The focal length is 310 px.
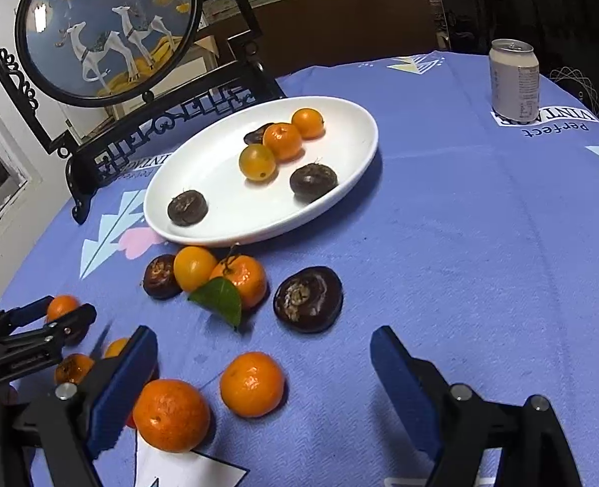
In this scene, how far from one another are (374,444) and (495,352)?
0.09 meters

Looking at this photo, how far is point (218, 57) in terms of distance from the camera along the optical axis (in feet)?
3.37

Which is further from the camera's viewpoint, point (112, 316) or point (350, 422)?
point (112, 316)

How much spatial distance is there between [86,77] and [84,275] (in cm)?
30.6

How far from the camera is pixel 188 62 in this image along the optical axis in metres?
1.03

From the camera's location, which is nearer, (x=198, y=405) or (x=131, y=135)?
(x=198, y=405)

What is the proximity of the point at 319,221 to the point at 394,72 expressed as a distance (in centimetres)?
34.8

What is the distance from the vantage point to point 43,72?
299 millimetres

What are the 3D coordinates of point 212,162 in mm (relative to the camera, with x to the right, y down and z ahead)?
(-109, -103, 369)

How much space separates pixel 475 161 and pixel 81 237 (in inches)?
20.07

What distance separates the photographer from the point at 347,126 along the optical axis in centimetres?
32.2

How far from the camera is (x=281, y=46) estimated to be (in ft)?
3.22

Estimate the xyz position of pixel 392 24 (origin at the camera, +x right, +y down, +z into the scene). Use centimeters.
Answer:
(34.2, -73.4, 82.2)

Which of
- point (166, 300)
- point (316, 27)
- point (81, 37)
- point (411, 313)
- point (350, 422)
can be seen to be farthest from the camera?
point (316, 27)

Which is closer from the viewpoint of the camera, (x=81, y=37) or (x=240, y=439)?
(x=240, y=439)

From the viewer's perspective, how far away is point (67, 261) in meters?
0.34

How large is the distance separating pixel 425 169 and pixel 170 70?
37.6cm

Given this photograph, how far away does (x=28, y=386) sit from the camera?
0.20 meters

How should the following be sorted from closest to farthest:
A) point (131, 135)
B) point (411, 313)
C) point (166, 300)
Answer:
1. point (411, 313)
2. point (166, 300)
3. point (131, 135)

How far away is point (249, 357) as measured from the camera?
160mm

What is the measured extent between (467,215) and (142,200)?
38.2 cm

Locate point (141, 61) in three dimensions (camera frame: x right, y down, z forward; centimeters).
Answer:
(-22.7, -27.5, 35.8)

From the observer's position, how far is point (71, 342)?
9.28 inches
